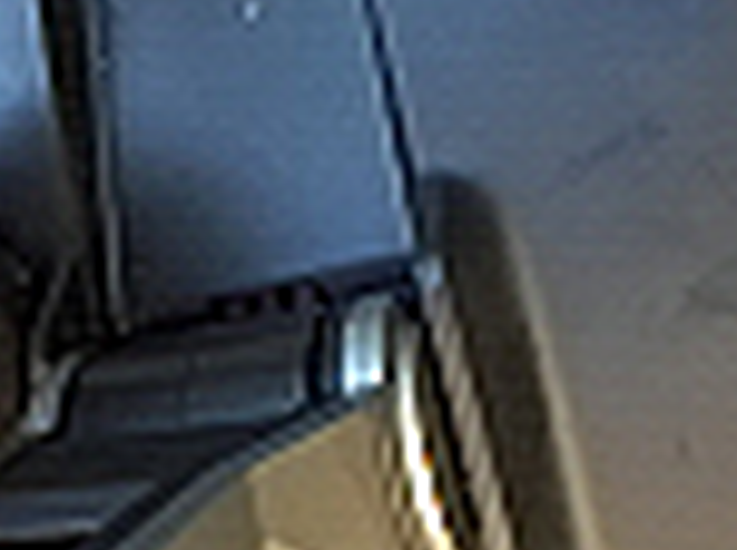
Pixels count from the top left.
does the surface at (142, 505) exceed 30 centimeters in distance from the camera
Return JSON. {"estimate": false}
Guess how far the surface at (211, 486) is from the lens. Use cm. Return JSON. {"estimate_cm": 25.5}
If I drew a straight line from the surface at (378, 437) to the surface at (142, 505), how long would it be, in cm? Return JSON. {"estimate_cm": 10.8}
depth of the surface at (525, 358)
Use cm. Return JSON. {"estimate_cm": 40.1}
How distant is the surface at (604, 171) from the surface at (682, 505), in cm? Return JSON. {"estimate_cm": 13.8}
